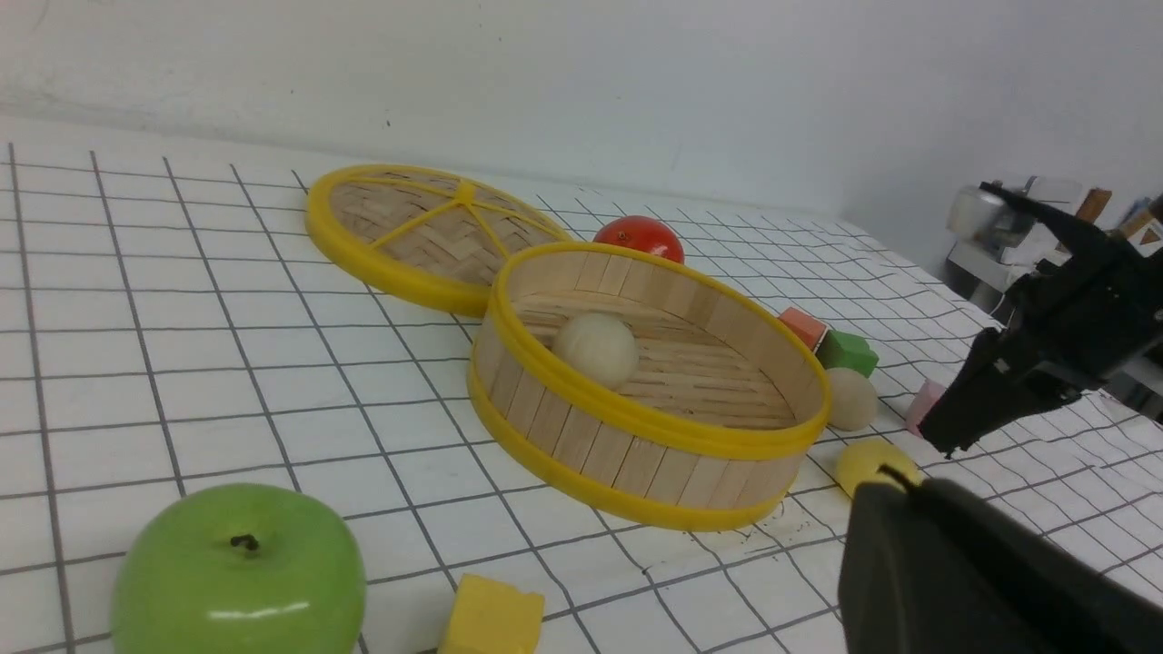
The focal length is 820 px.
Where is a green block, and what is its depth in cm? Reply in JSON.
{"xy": [846, 352], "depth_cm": 63.9}
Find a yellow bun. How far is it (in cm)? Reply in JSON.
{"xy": [858, 460], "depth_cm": 52.1}
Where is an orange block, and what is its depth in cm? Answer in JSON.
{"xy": [813, 328], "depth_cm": 67.9}
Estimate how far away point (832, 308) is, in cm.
83.8
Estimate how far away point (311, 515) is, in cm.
28.2
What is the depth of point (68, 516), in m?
0.326
